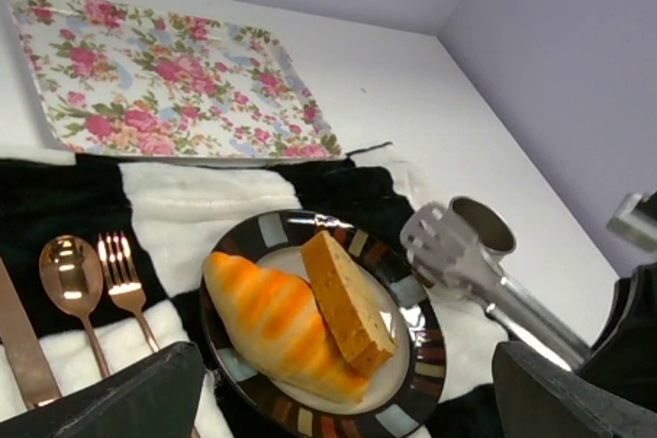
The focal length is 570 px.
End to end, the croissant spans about 124mm.
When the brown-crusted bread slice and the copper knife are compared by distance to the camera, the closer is the copper knife.
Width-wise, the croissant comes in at 62mm.
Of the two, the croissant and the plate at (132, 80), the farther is the plate.
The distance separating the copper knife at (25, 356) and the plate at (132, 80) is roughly 315mm.
